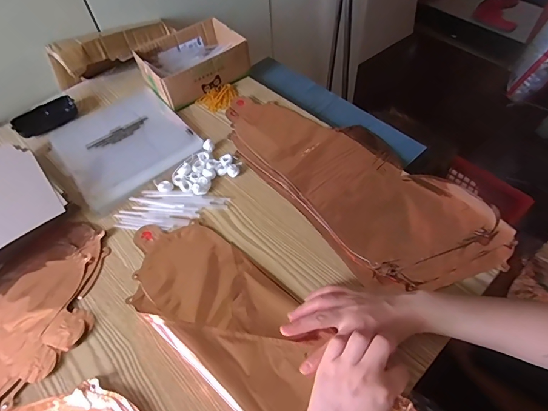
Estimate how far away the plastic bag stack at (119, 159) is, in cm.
63.2
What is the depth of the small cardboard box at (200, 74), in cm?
70.1
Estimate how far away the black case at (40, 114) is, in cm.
66.6
